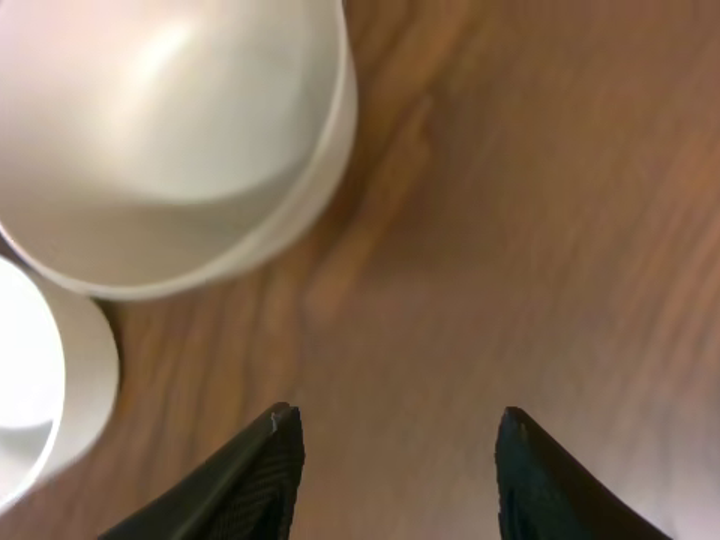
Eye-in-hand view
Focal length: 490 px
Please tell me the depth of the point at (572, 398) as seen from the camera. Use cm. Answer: 19.4 cm.
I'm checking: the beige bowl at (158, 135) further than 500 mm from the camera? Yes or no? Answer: No.
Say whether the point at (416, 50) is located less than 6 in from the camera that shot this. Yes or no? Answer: No.
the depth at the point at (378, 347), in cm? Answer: 21.9 cm.
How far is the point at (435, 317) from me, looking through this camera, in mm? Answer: 213 mm.
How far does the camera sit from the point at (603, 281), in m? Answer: 0.194 m.
